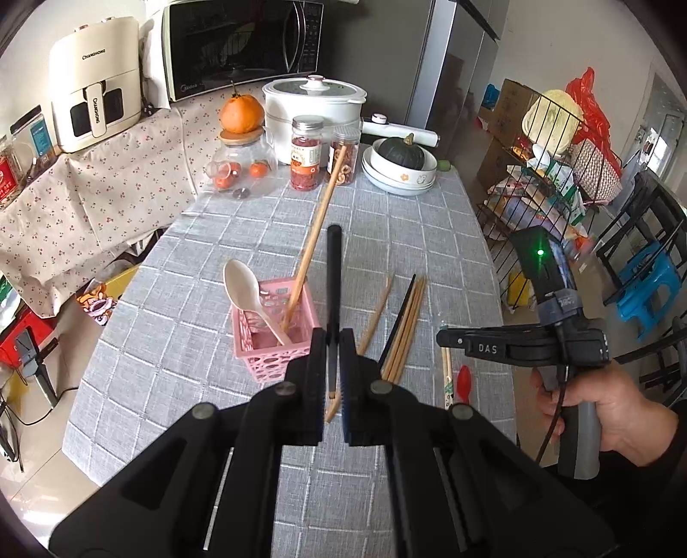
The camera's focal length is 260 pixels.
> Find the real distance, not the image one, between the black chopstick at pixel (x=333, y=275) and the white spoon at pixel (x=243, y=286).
13.2 centimeters.
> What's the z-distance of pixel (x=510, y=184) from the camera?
54.1 centimeters.
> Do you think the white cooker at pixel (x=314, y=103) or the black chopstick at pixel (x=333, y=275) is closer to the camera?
The black chopstick.
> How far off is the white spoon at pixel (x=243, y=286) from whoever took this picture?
23.2 centimeters.
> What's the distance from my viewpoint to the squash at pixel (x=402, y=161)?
47.9 centimeters.
